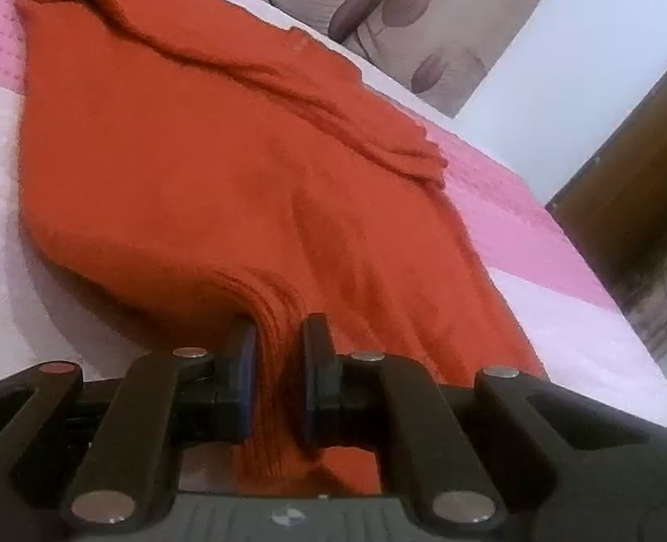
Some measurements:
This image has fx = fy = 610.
**Question:** Tell me how far into the scene point 349,165 sits, measured from the camera. (in millimetres) Answer in JSON.
**Answer:** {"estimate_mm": 444}

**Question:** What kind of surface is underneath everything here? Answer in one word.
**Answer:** Bed

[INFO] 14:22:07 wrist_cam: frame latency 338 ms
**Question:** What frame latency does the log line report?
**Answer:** 338 ms

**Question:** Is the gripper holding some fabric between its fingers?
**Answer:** Yes, it's pinching some fabric.

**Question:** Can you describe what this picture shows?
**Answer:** A dark robot gripper is pinching the edge of an orange-red garment that is spread out on a pink and white striped cloth.

